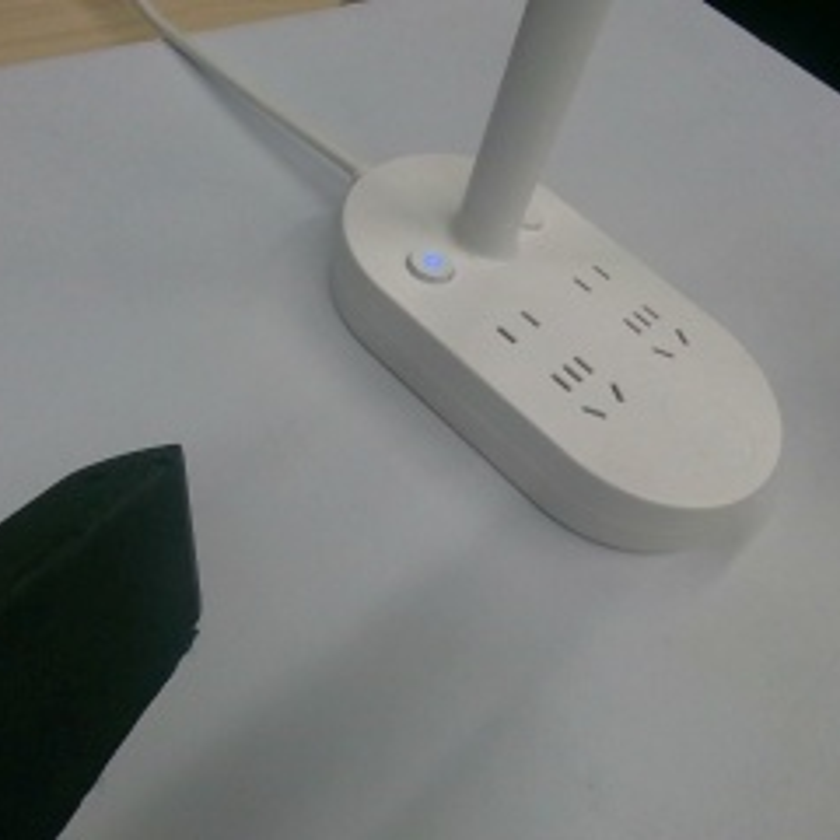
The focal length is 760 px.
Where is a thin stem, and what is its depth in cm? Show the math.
Position in the image: (523, 120)
Endpoints: (495, 107), (557, 132)
Apparent size = √((557 - 495)² + (132 - 107)²) = 67 px
True size ≈ 2.0 cm
Distance = focal length · true size / apparent size = 760 · 2.0 / 67 = 22.7 cm
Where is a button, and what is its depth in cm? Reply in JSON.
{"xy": [428, 264], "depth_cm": 25.5}
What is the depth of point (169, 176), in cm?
29.2
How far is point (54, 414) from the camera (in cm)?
22.1
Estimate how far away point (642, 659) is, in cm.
23.0
